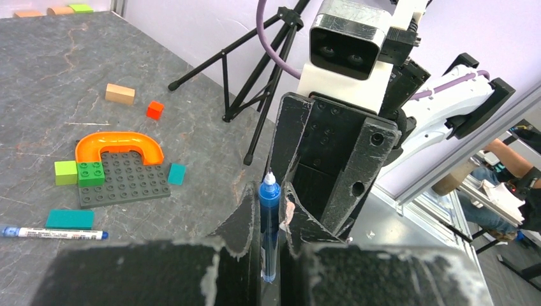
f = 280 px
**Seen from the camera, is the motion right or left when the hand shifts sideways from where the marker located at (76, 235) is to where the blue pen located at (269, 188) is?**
right

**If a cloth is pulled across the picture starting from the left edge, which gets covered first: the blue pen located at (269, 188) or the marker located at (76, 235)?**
the marker

